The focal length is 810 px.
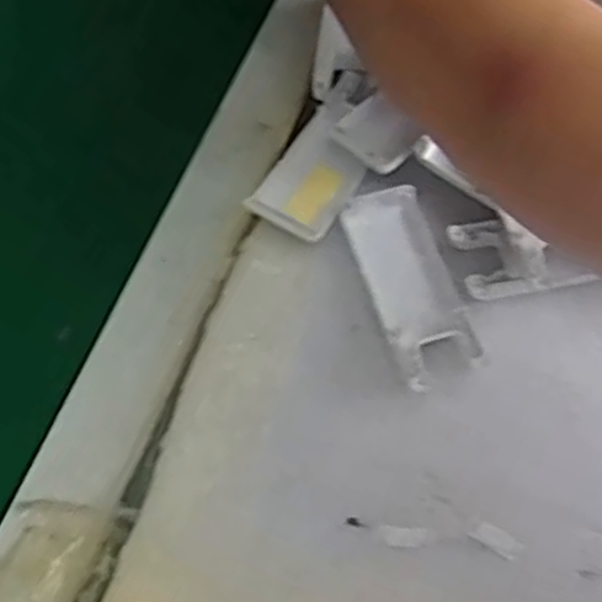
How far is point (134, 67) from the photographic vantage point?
873mm

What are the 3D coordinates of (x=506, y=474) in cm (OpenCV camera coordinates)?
(8.7, 7.3, 34.0)

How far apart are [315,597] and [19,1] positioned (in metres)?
0.739

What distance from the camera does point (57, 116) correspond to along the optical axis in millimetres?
919

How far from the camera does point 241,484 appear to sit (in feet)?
1.106

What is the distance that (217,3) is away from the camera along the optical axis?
78.9 cm

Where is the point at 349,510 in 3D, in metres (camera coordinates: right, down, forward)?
(0.020, 0.085, 0.334)

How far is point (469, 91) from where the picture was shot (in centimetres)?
30.5

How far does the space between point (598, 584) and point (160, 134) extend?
28.17 inches

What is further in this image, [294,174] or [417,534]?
[294,174]

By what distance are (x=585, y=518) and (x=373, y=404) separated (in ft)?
0.328

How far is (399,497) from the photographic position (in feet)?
1.098

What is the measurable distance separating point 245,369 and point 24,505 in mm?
102

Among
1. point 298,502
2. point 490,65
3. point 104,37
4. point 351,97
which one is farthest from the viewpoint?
point 104,37

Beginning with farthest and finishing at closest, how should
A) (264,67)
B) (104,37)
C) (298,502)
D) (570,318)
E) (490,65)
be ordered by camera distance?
(104,37) → (264,67) → (570,318) → (298,502) → (490,65)

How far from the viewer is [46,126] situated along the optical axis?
0.923 m

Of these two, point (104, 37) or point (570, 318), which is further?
point (104, 37)

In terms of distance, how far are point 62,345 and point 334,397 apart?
245 mm

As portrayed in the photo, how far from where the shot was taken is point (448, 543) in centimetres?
32.5

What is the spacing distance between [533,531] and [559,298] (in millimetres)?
107

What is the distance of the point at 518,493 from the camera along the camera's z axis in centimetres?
33.6

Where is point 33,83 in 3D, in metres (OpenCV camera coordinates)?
(-0.286, -0.236, 0.902)
